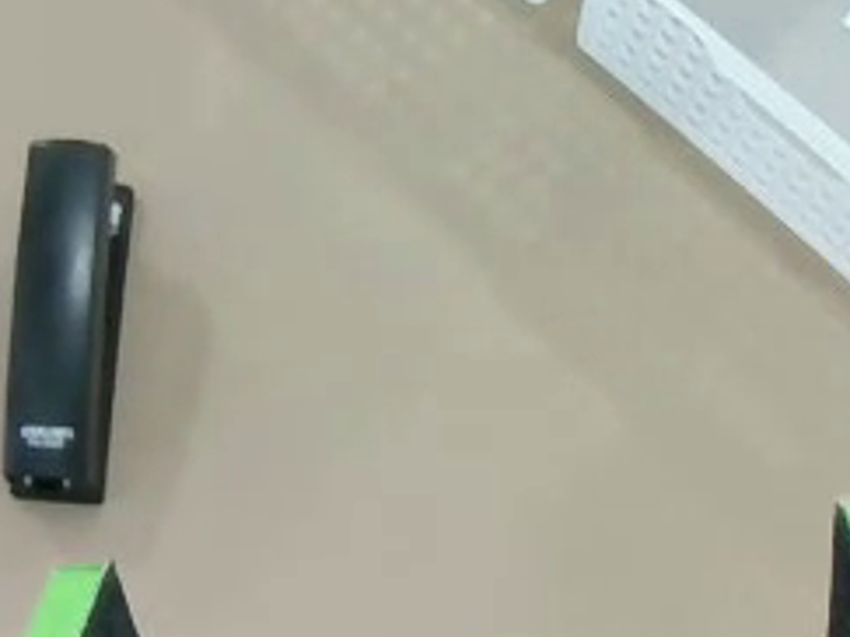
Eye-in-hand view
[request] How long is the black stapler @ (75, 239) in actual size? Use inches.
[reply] 4.7 inches or so.
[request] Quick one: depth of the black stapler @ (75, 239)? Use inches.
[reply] 15.9 inches, roughly.
